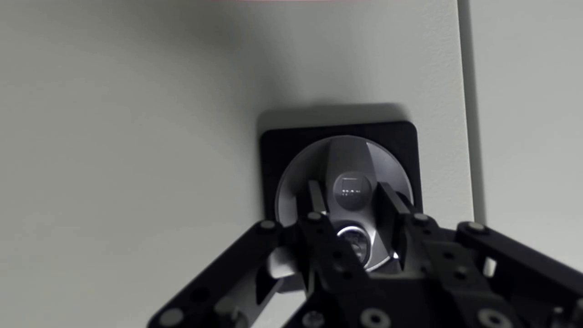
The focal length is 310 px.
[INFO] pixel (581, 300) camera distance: 8 centimetres
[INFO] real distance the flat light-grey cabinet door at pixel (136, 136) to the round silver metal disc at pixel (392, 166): 14 centimetres
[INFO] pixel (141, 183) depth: 16 centimetres
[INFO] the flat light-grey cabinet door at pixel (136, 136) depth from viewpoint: 16 centimetres
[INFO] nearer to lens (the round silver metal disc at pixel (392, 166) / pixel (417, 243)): pixel (417, 243)
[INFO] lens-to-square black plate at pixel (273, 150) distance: 17 centimetres
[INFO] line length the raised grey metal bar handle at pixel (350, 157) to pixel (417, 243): 7 centimetres
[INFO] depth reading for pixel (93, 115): 16 centimetres
